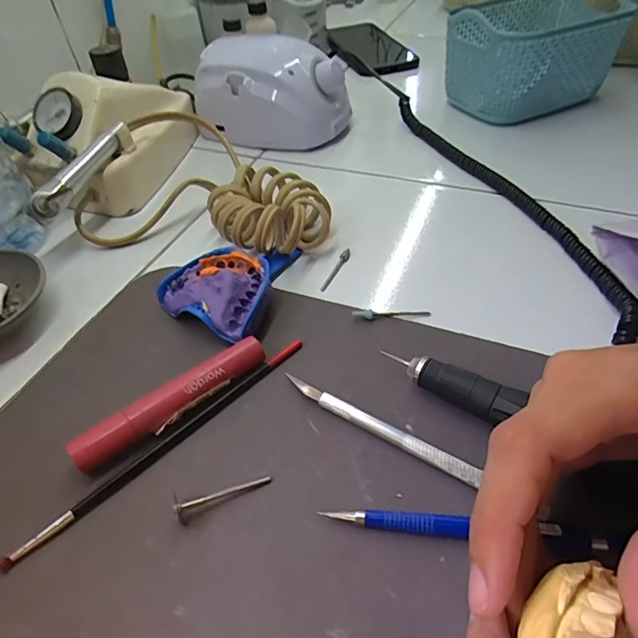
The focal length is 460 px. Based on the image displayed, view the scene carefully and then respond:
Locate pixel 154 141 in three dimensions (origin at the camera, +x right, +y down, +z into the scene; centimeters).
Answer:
(-14.3, -15.4, 39.9)

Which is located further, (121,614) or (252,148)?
(252,148)

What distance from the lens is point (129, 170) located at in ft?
1.202

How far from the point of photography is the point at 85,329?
301mm

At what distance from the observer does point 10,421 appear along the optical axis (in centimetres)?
25.2

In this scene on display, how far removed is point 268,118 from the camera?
1.423 ft

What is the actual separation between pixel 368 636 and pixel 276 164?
38.9 centimetres

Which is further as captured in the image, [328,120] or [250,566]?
[328,120]

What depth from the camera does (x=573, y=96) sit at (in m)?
0.469

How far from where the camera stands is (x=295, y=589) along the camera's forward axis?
7.27 inches

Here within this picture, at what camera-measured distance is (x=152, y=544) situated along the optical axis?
7.93 inches

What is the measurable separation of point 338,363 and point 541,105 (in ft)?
1.198

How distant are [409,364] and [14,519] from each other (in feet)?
0.669

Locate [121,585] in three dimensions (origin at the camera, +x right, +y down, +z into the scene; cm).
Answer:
(-8.3, 11.1, 19.1)

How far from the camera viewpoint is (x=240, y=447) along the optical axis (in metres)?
0.230

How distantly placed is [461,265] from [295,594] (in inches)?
13.70

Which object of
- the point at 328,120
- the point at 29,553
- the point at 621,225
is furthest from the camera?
the point at 328,120

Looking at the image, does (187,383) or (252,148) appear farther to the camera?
(252,148)

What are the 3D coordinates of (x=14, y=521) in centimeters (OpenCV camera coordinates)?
(-14.1, 9.4, 21.2)

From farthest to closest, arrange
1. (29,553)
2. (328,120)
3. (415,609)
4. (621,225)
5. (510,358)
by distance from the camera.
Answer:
(328,120) → (621,225) → (510,358) → (29,553) → (415,609)

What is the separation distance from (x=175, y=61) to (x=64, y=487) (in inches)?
20.72

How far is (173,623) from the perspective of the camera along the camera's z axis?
0.590ft

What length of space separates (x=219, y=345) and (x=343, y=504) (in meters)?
0.117
